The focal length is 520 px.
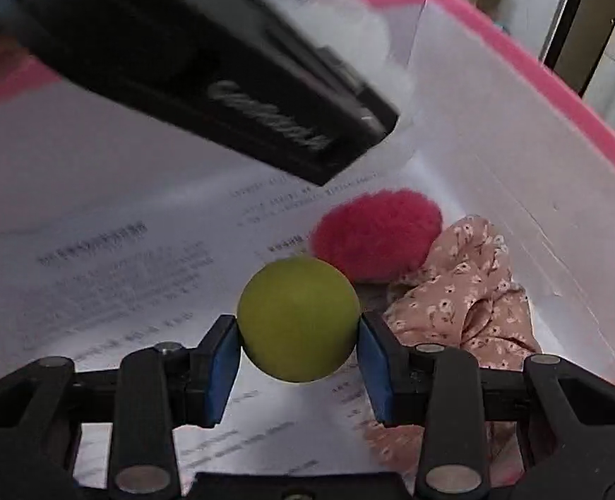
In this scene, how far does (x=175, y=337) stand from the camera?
0.24 m

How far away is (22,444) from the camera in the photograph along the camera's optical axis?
0.06 metres

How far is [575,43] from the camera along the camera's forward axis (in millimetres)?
912

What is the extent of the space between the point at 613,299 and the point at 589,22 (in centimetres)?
92.7

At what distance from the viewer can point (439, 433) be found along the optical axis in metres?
0.07

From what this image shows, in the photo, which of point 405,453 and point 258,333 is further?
point 405,453

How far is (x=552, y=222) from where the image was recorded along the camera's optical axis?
8.93 inches

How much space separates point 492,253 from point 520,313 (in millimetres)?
32

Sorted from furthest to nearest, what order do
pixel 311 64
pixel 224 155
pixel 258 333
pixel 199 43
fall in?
pixel 224 155, pixel 258 333, pixel 311 64, pixel 199 43

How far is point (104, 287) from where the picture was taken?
245 millimetres

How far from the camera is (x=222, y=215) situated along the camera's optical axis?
0.915 feet

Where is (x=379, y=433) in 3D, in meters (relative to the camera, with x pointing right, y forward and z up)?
(0.030, 0.209, -0.077)

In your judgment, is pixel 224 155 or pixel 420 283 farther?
pixel 224 155

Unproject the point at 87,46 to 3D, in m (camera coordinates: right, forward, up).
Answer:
(-0.032, 0.067, 0.029)

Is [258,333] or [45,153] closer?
[258,333]

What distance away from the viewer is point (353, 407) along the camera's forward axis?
0.744 feet

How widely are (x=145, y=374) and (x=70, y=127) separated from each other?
16.2cm

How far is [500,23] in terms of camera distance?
1059mm

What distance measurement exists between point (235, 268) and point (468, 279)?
11.5 cm

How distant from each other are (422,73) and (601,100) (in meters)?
0.72

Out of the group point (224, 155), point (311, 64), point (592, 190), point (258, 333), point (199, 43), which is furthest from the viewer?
point (224, 155)

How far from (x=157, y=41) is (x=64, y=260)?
0.689 ft

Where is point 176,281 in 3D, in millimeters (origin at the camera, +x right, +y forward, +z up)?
(-64, 254, -16)
